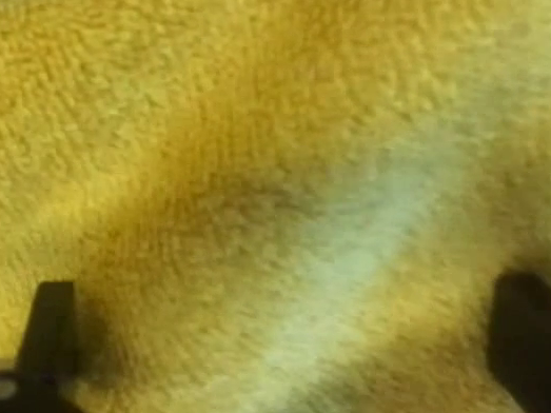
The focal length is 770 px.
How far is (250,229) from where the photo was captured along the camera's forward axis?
0.15m

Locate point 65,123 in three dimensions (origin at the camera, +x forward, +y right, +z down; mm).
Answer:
(143, -40, -16)

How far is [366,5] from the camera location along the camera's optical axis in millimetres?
144

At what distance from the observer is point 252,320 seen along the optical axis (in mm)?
153

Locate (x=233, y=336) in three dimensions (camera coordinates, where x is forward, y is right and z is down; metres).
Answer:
(0.154, -0.009, 0.026)

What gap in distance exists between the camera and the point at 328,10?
14.4 centimetres

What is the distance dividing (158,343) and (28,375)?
41 mm

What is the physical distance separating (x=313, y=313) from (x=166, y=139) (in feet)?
0.15

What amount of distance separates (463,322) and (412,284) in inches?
0.55

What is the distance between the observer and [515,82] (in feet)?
0.49

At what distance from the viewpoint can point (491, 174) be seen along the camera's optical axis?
15.6 cm

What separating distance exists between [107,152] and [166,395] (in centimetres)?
5.1

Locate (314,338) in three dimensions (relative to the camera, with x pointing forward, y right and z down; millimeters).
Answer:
(158, 7, 27)

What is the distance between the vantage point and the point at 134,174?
0.489 ft

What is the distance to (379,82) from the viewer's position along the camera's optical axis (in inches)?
5.70

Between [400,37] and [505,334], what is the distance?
0.06 m

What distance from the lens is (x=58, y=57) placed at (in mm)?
140

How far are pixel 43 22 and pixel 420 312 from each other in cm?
9.3
